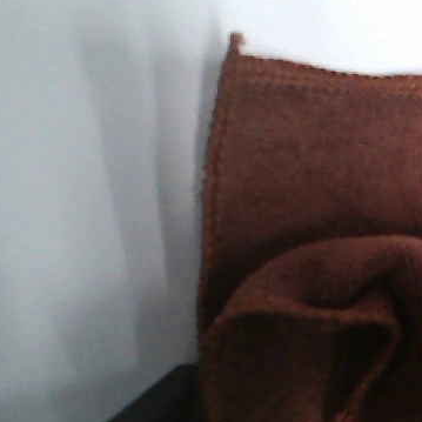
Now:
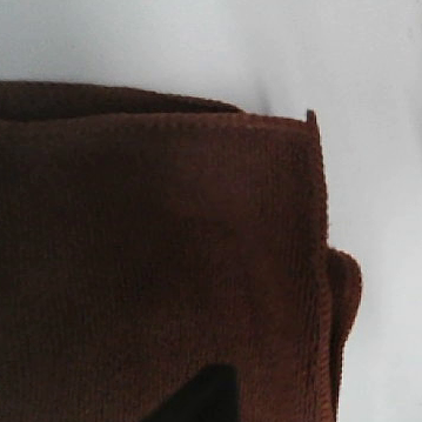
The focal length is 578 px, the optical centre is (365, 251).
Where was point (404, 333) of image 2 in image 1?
out of view
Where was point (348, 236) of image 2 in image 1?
out of view
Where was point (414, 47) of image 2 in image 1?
out of view
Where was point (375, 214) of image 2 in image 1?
out of view
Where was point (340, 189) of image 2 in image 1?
out of view
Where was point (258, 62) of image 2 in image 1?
out of view
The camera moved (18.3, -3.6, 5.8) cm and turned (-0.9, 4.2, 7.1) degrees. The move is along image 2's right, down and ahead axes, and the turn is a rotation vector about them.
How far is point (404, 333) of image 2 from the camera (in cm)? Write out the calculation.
Match in image 1: out of view, so can't triangulate
Depth ≈ 24.1 cm
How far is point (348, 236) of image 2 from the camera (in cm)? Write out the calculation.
Match in image 1: out of view, so can't triangulate
Depth ≈ 22.1 cm
